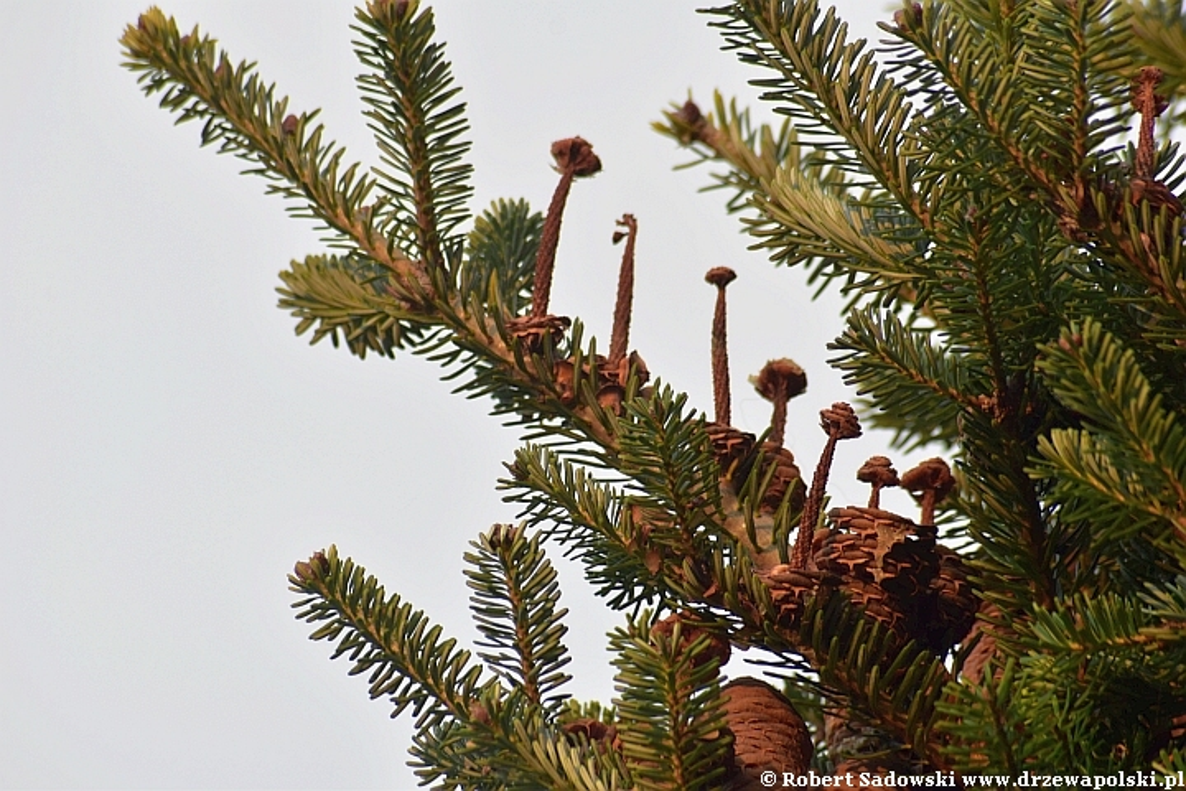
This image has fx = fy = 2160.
* **physical length of the brown cone remnant at (539,315):** 3.9 inches.
* **the woody stem at (549,246) → the disintegrating fir cone at (814,503) length:** 7.0 inches.
